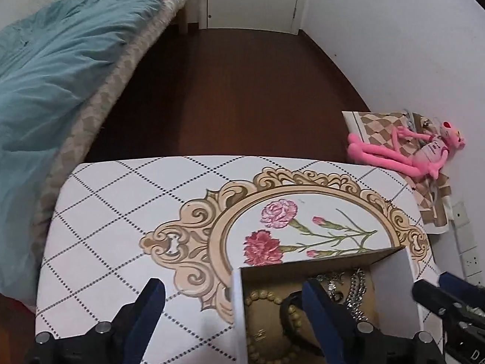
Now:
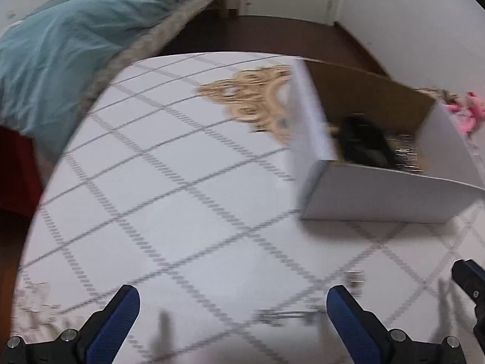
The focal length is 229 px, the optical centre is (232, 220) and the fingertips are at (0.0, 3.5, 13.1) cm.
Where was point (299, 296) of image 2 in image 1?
out of view
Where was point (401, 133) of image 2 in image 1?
[355, 269]
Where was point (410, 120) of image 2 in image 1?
[367, 263]
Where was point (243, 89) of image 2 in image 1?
[189, 240]
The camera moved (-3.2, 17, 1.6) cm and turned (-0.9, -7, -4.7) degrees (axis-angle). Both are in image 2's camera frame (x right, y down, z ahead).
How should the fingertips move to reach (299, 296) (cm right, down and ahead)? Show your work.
Match in image 1: out of view, so can't triangulate
Depth by eye ≈ 14.5 cm
Right of the camera ≈ 4.6 cm
Down from the camera ≈ 5.2 cm
Offset = (right, down, depth) − fingertips = (4.6, 5.2, 14.5) − (0.0, 3.5, 13.1) = (4.6, 1.7, 1.4) cm
If I closed now, would that point be between the fingertips? no
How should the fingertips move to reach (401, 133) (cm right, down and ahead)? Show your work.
Match in image 1: (355, 269)
Lens distortion: too large to triangulate
Depth by eye ≈ 20.2 cm
Right of the camera ≈ 20.1 cm
Down from the camera ≈ -10.4 cm
Offset = (right, down, depth) − fingertips = (20.1, -10.4, 20.2) − (0.0, 3.5, 13.1) = (20.1, -13.9, 7.1) cm
If I closed now, would that point be between the fingertips? no
